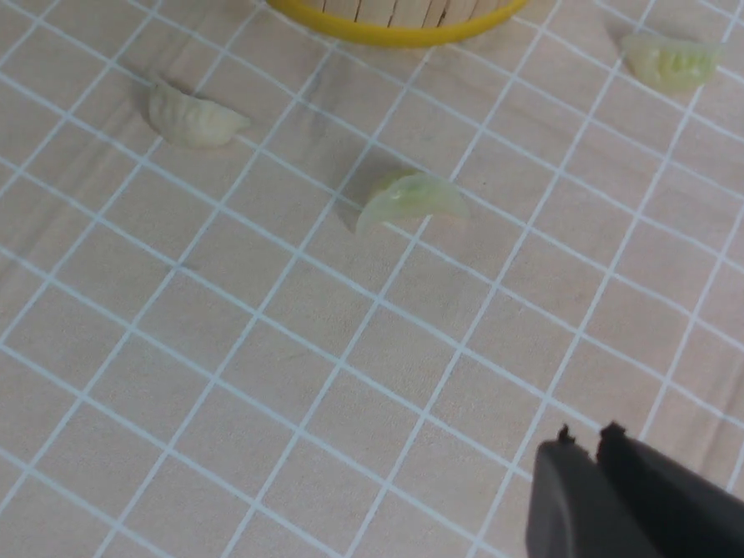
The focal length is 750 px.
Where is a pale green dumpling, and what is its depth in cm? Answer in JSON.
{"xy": [412, 194], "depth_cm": 38.2}
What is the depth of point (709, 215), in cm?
41.9
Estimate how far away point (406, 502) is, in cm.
35.8
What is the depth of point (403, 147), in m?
0.418
